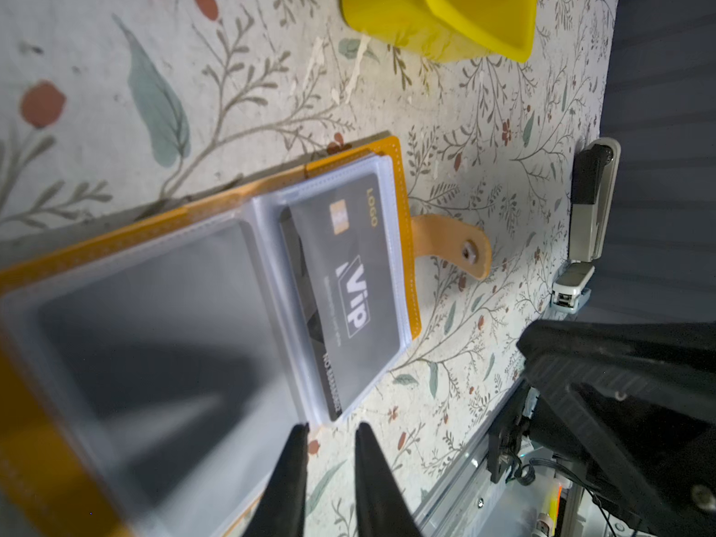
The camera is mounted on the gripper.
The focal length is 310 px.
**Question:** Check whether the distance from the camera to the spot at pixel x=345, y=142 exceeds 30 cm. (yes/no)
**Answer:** No

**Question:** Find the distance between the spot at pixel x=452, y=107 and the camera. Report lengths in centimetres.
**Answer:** 18.5 cm

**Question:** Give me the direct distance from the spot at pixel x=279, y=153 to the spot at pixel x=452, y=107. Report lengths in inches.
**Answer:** 4.9 in

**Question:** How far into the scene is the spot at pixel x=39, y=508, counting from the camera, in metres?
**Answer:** 0.063 m

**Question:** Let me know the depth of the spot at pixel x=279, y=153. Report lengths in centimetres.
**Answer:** 10.6 cm

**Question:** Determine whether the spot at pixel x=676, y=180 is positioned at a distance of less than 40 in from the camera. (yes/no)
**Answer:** Yes

